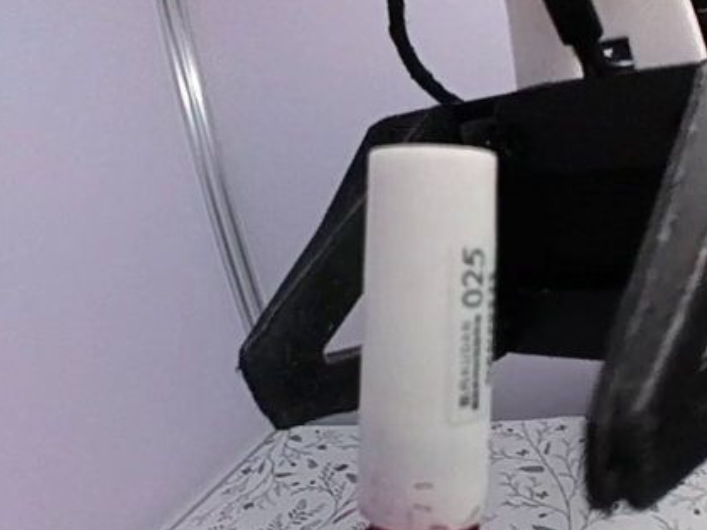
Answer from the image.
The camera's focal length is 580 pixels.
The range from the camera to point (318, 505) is 62cm.
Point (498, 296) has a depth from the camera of 14cm.
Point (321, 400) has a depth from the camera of 10cm.
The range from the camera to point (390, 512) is 6cm.
